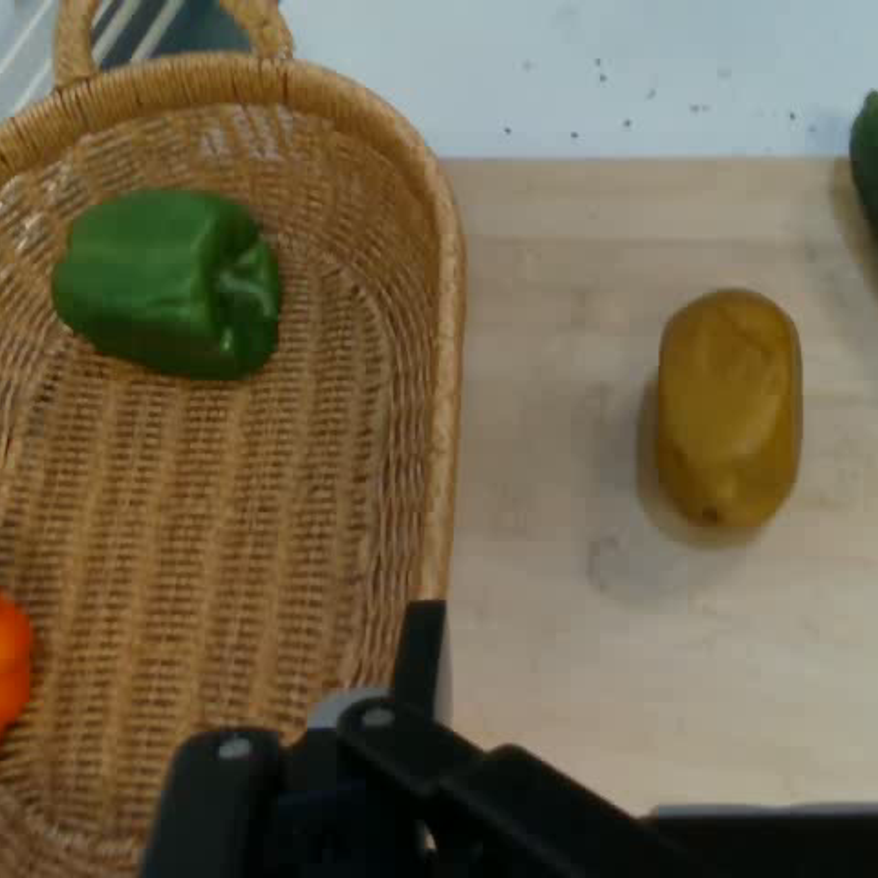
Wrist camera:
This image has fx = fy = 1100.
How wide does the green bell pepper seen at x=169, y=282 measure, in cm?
about 9 centimeters
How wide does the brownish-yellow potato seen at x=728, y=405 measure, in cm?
about 5 centimeters
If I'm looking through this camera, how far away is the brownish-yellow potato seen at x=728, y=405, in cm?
about 38 centimeters
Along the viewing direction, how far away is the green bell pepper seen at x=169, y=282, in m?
about 0.44 meters
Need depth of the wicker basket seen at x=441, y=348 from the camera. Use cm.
about 38 centimeters
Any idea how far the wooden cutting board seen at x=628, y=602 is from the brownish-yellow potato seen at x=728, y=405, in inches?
about 3 inches
